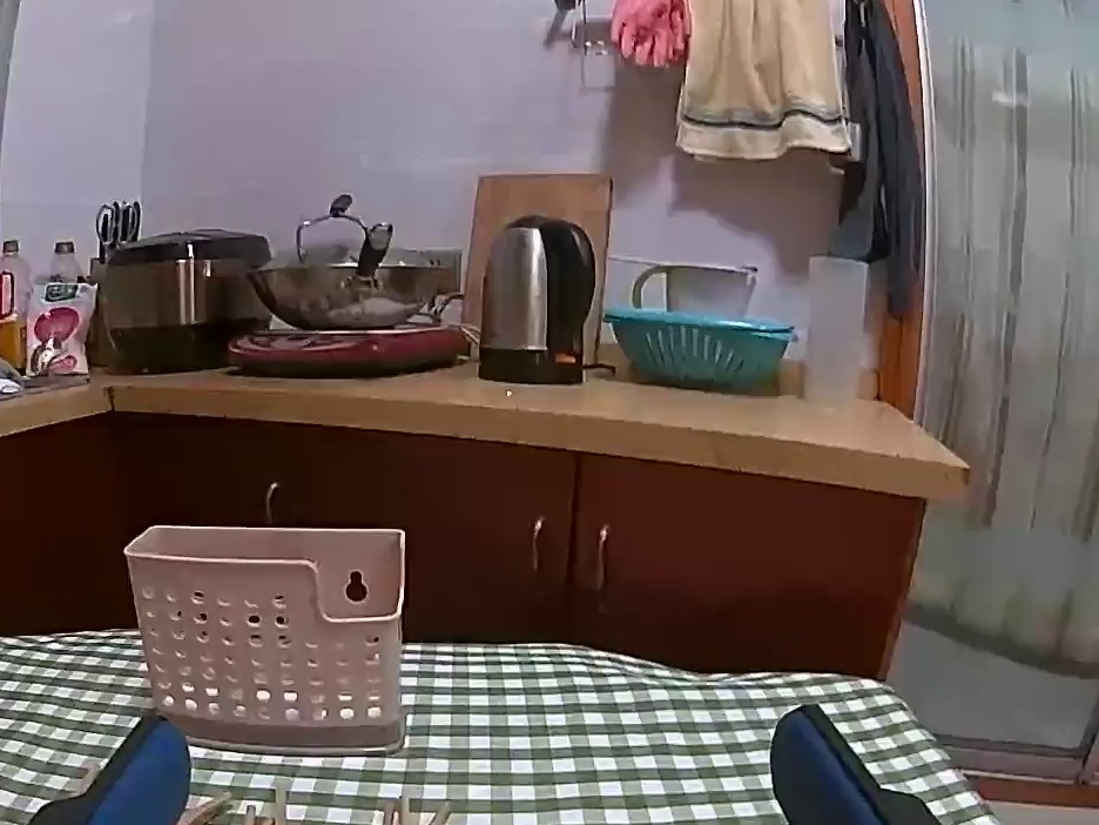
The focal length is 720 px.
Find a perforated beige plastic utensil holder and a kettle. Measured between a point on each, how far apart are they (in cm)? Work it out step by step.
Perforated beige plastic utensil holder: pixel (272, 632), depth: about 45.1 cm
Kettle: pixel (540, 272), depth: about 93.4 cm
Gap across the image: about 46.2 cm
Depth gap = 93.4 - 45.1 = 48.3 cm
Straight-line distance = sqrt(gap across the image^2 + depth gap^2) = sqrt(46.2^2 + 48.3^2) = 66.8 cm
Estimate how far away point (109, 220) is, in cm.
119.6
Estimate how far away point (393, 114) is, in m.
1.304
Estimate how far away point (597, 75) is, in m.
1.140
